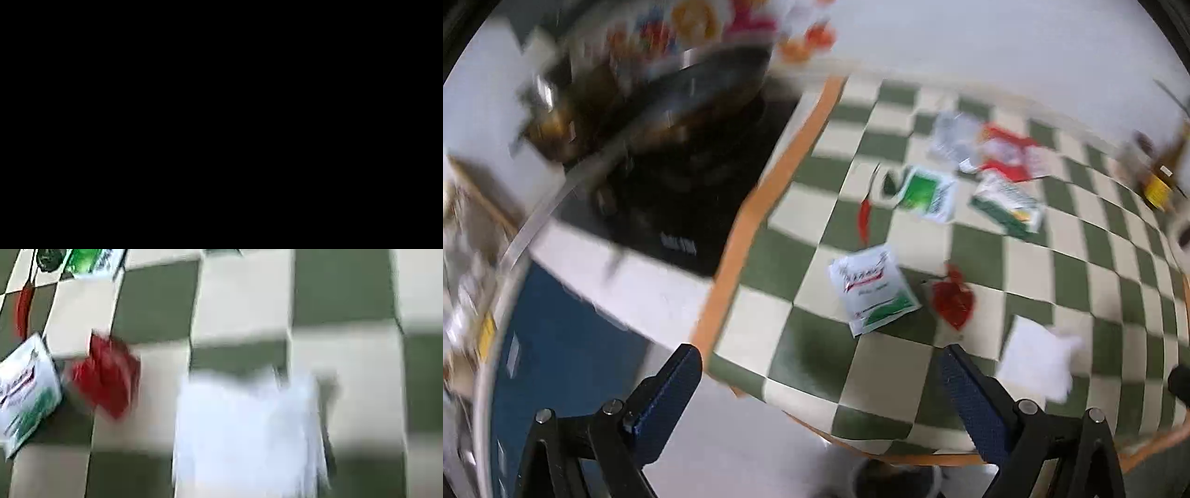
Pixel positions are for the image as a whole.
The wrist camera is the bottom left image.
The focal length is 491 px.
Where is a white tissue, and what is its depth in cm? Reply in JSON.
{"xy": [250, 436], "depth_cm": 31.9}
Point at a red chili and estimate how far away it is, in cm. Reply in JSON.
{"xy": [25, 305], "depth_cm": 43.0}
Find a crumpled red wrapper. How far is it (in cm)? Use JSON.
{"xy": [106, 375], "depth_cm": 36.2}
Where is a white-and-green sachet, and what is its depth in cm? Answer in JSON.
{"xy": [20, 396], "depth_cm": 38.4}
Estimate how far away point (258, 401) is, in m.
0.33
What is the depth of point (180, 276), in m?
0.39
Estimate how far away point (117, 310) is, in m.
0.39
